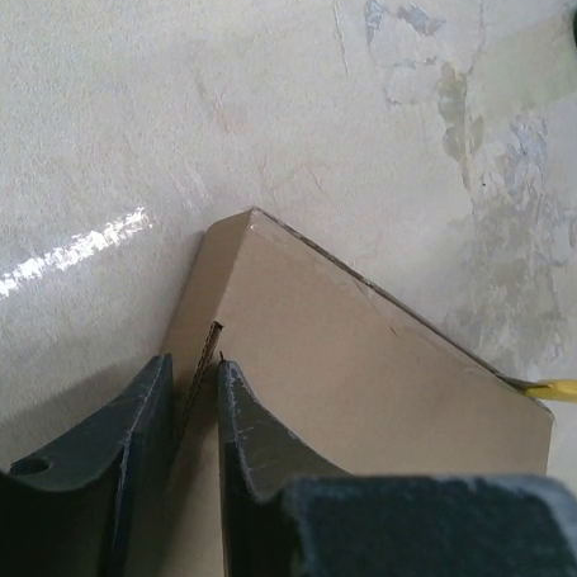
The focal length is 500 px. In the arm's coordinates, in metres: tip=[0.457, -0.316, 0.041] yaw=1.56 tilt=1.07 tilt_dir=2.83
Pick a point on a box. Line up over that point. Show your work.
Box: at (358, 374)
Going straight down, the gripper lands at: (193, 370)
Offset right in the image ~ 0.062 m
Offset up in the image ~ -0.001 m
Image right, in the arm's axes = (cos(yaw), sin(yaw)) = (cos(1.56), sin(1.56)) = (0.011, 1.000)
Image up, in the arm's axes = (-sin(yaw), cos(yaw)) = (-1.000, 0.011)
Move = offset right * image right + offset up * image up = 0.062 * (0.011, 1.000) + (-0.001) * (-1.000, 0.011) = (0.002, 0.062) m
New position = tip + move = (0.457, -0.316) + (0.002, 0.062) = (0.459, -0.254) m
Length of the move = sqrt(0.002**2 + 0.062**2) = 0.062 m
Already lined up (within 0.02 m)? 0.062 >= 0.02, so no
